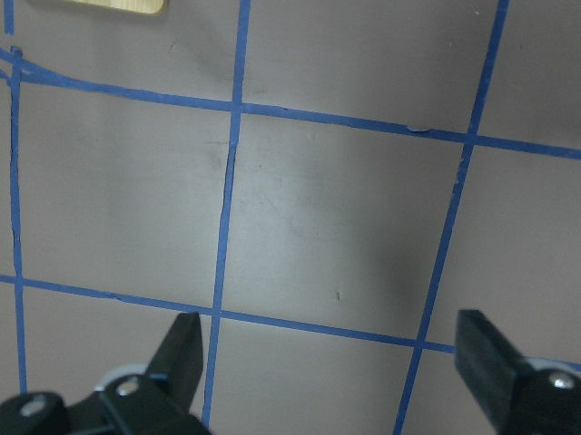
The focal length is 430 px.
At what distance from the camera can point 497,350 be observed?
0.115 meters

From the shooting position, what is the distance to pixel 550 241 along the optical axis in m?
0.448

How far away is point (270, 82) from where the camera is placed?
423 mm

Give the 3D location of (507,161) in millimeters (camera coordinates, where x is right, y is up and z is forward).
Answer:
(211, 55, 429)

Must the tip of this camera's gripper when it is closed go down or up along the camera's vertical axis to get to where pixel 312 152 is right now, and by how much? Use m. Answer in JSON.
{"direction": "up", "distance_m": 0.104}

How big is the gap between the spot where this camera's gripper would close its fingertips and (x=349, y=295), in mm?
328

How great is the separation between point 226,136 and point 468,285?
30.7 centimetres

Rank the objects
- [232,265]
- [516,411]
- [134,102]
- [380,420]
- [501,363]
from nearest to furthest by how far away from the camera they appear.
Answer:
[516,411] → [501,363] → [134,102] → [232,265] → [380,420]

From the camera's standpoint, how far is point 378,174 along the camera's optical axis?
0.441 metres

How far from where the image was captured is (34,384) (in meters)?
0.539

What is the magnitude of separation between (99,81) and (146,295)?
24.1 centimetres

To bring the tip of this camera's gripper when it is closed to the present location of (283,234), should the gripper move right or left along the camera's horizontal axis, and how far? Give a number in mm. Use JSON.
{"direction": "left", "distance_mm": 27}

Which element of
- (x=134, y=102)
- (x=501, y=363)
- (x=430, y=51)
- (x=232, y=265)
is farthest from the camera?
(x=232, y=265)

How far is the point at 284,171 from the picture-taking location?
446mm

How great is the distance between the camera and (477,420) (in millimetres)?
512

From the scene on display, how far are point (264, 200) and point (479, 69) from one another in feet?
0.819

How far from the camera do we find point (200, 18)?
41.1 cm

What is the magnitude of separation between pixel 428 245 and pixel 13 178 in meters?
0.461

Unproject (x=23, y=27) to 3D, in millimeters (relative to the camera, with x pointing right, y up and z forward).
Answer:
(-276, 189, 423)

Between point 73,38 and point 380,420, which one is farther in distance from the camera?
point 380,420

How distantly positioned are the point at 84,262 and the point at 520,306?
0.494 meters

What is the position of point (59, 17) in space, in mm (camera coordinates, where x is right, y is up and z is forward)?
(-236, 197, 419)

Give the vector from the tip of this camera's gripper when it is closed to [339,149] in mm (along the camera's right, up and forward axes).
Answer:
(32, 107, 277)

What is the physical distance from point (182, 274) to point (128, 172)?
127 mm

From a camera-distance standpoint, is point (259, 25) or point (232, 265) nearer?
point (259, 25)

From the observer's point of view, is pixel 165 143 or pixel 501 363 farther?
pixel 165 143

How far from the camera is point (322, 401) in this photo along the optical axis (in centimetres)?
51.9
